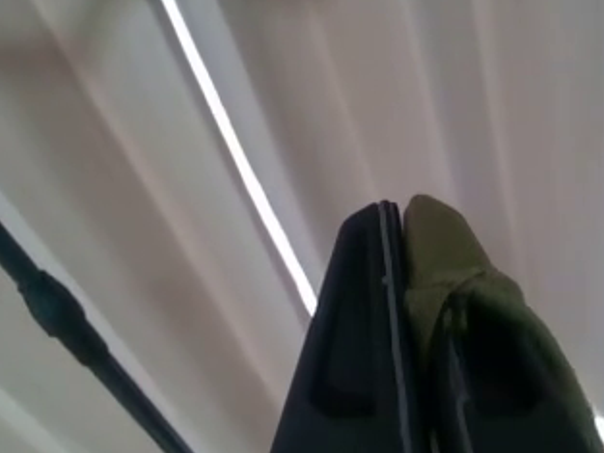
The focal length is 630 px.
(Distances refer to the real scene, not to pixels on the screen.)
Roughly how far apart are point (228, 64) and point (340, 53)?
116 millimetres

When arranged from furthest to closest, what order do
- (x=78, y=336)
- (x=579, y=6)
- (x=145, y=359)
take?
(x=145, y=359) → (x=579, y=6) → (x=78, y=336)

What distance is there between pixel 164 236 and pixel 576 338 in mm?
620

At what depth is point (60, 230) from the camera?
66.3 cm

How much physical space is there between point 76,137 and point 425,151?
1.151 ft

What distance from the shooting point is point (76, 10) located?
21.56 inches

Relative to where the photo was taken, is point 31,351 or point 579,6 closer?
point 579,6

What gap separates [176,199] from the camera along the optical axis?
699mm

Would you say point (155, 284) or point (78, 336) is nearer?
point (78, 336)

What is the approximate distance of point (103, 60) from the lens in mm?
580

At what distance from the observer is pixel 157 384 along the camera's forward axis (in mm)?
832

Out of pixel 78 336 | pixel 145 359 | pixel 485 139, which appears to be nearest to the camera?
pixel 78 336

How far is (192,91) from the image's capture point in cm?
57.8

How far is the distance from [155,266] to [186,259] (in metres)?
0.04

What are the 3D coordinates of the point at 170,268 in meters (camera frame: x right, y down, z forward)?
(-0.156, 0.052, 0.772)

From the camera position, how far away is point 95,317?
732mm

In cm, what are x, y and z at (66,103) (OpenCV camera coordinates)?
(-22.1, -11.7, 62.0)

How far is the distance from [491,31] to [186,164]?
33.0cm

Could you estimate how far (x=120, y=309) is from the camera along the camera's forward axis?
74.9 centimetres

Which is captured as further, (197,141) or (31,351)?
(31,351)

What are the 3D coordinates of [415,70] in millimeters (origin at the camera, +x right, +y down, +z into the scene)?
(109, -147, 593)

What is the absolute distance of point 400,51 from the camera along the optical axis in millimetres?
584

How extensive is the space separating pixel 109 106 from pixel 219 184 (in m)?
0.13
